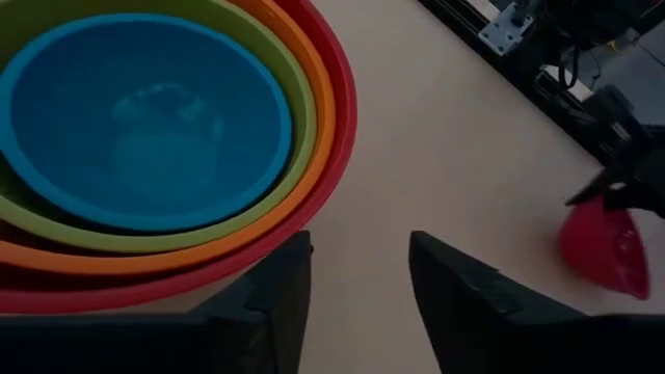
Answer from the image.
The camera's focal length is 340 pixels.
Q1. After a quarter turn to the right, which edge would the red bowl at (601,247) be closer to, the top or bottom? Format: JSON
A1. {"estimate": "bottom"}

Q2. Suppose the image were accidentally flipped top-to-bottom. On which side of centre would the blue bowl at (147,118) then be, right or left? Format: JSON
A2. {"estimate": "left"}

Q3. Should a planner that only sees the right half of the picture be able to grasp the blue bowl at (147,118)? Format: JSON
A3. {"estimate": "no"}

